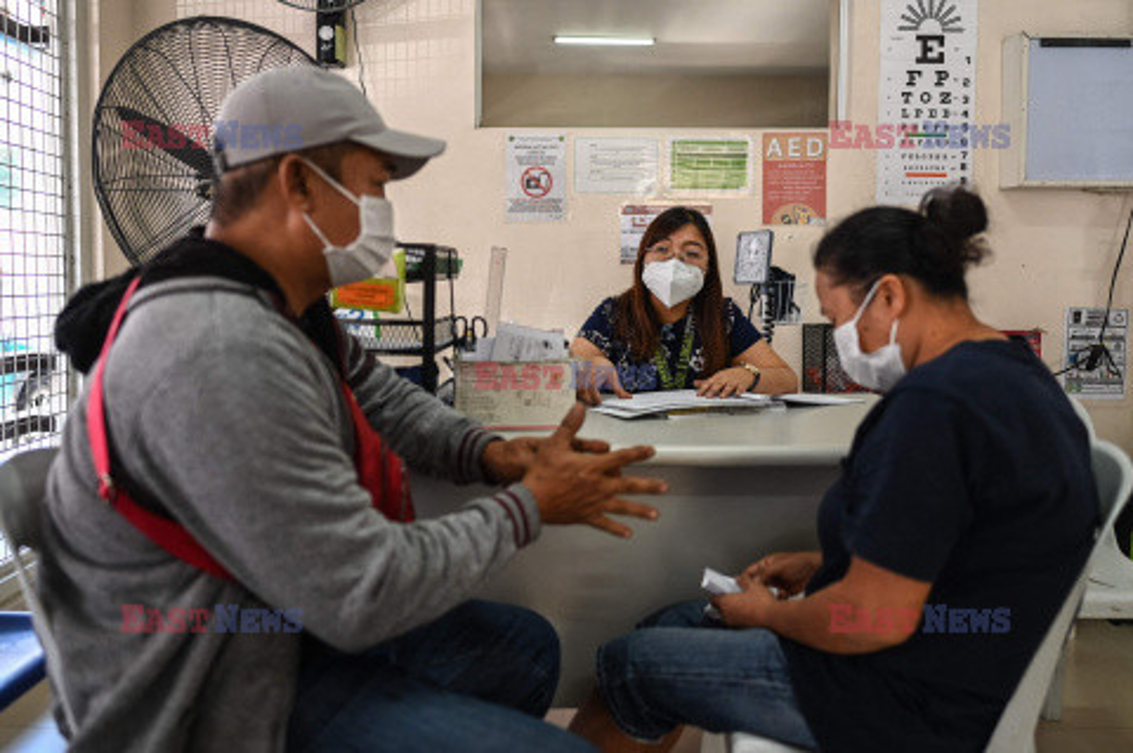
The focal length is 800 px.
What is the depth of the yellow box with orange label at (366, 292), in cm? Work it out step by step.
Edge pixels: (331, 293), (405, 293)
True size ≈ 14.0 cm
Apparent size = 405 - 331 = 74 px
Depth = focal length * true size / apparent size = 800 * 14.0 / 74 = 151.4 cm
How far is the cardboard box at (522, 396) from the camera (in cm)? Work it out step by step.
Edge pixels: (454, 396), (575, 397)
True size ≈ 22.3 cm
Apparent size = sqrt((575 - 454)^2 + (397 - 396)^2) = 121 px
Depth = focal length * true size / apparent size = 800 * 22.3 / 121 = 147.4 cm
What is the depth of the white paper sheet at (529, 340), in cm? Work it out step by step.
Edge pixels: (493, 342), (568, 342)
True size ≈ 13.8 cm
Apparent size = 568 - 493 = 75 px
Depth = focal length * true size / apparent size = 800 * 13.8 / 75 = 147.2 cm
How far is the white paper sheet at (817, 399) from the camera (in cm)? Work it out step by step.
Edge pixels: (778, 399), (866, 399)
True size ≈ 20.2 cm
Apparent size = 866 - 778 = 88 px
Depth = focal length * true size / apparent size = 800 * 20.2 / 88 = 183.6 cm
